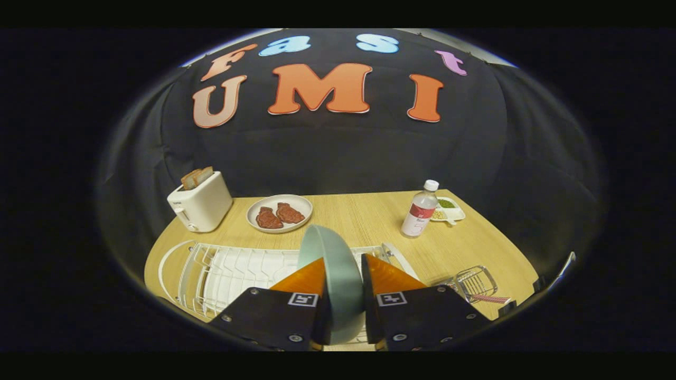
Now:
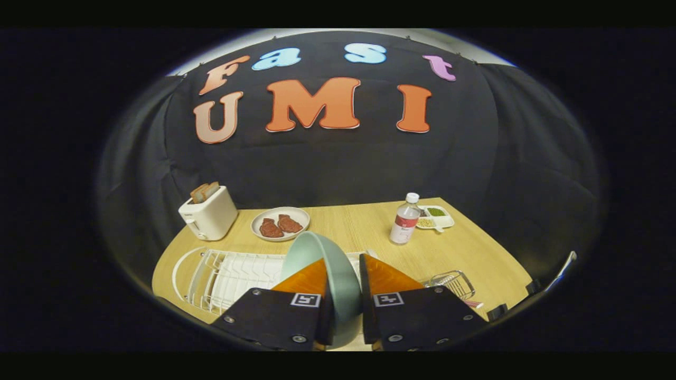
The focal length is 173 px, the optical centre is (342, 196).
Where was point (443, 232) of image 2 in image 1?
[455, 225]
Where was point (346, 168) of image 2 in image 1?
[352, 155]
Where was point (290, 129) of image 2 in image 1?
[294, 112]
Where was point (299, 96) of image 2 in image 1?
[307, 79]
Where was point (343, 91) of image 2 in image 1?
[354, 75]
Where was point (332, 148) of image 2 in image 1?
[339, 132]
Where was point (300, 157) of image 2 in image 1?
[303, 142]
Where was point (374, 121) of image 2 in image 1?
[384, 107]
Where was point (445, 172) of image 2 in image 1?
[453, 165]
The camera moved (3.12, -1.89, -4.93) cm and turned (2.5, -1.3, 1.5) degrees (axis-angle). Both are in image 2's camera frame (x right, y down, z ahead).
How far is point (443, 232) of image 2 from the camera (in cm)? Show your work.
Match in image 1: (455, 225)
Lens distortion: too large to triangulate
Estimated depth ≈ 48.6 cm
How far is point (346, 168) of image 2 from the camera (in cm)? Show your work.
Match in image 1: (352, 155)
Lens distortion: too large to triangulate
Estimated depth ≈ 65.1 cm
